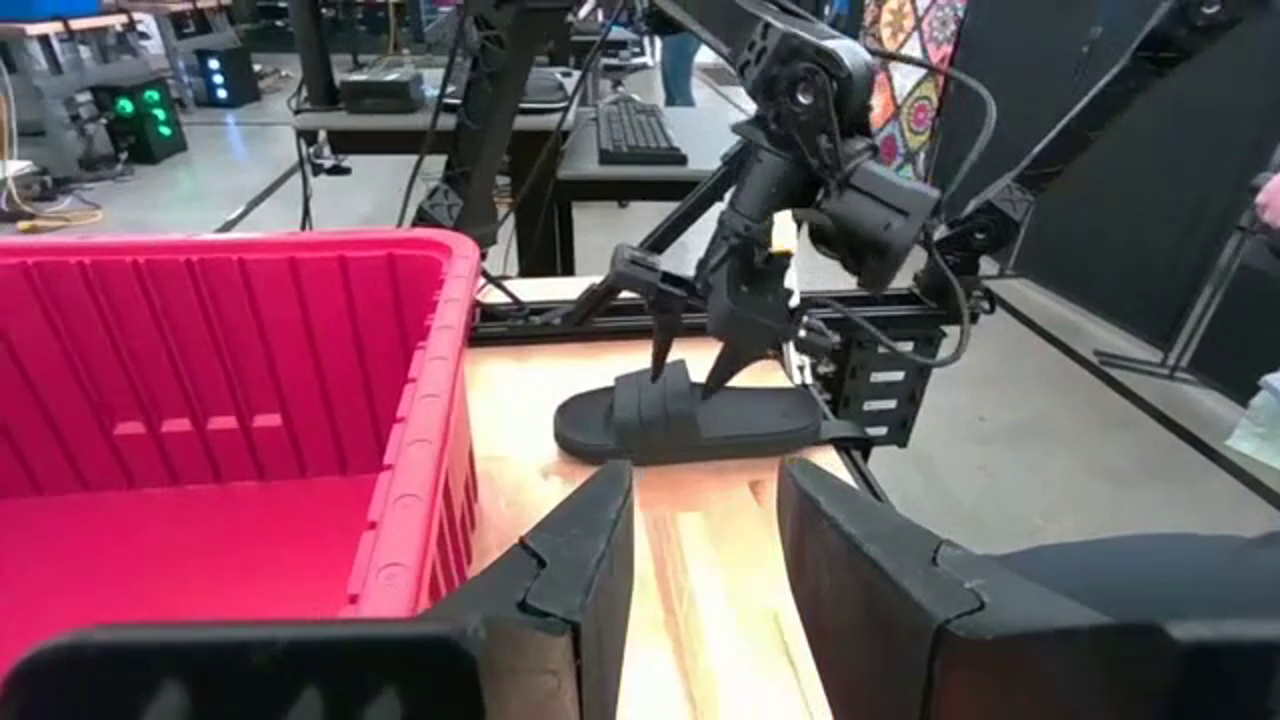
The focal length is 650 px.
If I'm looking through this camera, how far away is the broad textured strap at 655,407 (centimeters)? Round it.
approx. 53 cm
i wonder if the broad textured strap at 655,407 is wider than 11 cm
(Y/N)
N
